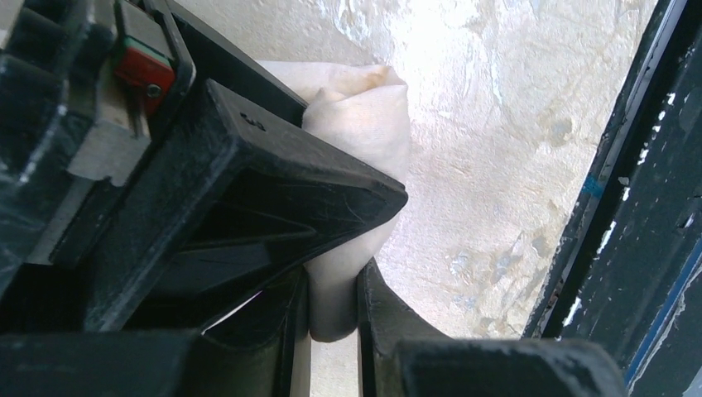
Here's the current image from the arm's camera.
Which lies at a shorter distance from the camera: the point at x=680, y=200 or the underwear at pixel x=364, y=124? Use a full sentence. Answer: Measured from the camera, the closer of the point at x=680, y=200 and the underwear at pixel x=364, y=124 is the underwear at pixel x=364, y=124.
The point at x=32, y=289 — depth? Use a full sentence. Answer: The camera sees the point at x=32, y=289 at a depth of 67mm.
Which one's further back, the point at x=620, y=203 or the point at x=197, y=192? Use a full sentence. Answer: Of the point at x=620, y=203 and the point at x=197, y=192, the more remote from the camera is the point at x=620, y=203.
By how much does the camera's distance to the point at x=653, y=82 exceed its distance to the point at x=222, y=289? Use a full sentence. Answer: Subtracting the depth of the point at x=222, y=289 from that of the point at x=653, y=82 gives 66mm.
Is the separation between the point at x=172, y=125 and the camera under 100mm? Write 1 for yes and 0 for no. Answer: 1
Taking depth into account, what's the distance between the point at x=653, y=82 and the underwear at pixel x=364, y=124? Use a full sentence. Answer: The Euclidean distance from the point at x=653, y=82 to the underwear at pixel x=364, y=124 measures 146mm.
